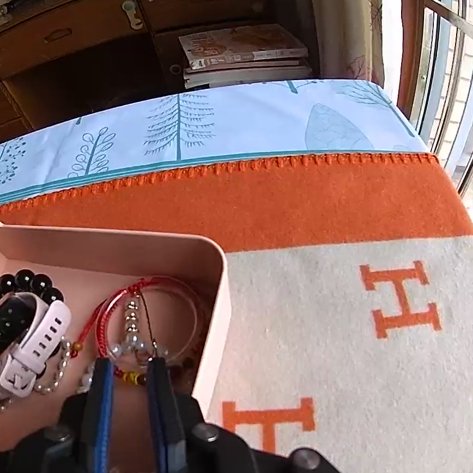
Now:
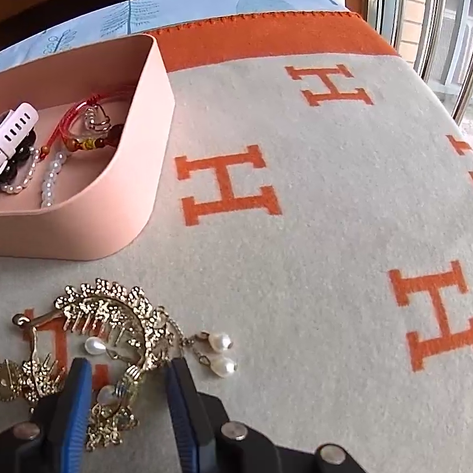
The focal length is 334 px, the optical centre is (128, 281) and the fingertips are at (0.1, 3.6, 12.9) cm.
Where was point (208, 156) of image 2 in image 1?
[258, 408]
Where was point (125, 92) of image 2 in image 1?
[172, 285]
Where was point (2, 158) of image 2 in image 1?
[30, 375]
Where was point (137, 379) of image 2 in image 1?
out of view
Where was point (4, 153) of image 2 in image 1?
[31, 371]
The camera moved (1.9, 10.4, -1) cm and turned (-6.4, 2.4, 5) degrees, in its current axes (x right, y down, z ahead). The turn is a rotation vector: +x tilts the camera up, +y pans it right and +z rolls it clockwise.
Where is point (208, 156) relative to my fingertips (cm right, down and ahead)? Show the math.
Match in image 1: (258, 408)
Lens distortion: too large to triangulate
Depth ≈ 16.0 cm
Right of the camera ≈ 4.1 cm
Down from the camera ≈ -6.4 cm
From the fingertips = (right, down, depth) - fingertips = (4.1, -6.4, 16.0) - (0.1, 3.6, 12.9) = (4.0, -10.0, 3.1) cm
Would closing now pinch that exact spot? no
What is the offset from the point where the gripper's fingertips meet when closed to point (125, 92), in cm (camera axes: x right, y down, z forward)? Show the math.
Match in image 1: (172, 285)
Lens distortion: too large to triangulate
Depth ≈ 19.1 cm
Right of the camera ≈ -0.2 cm
Down from the camera ≈ -12.2 cm
From the fingertips = (right, down, depth) - fingertips = (-0.2, -12.2, 19.1) - (0.1, 3.6, 12.9) = (-0.3, -15.8, 6.2) cm
Would closing now pinch that exact spot? no
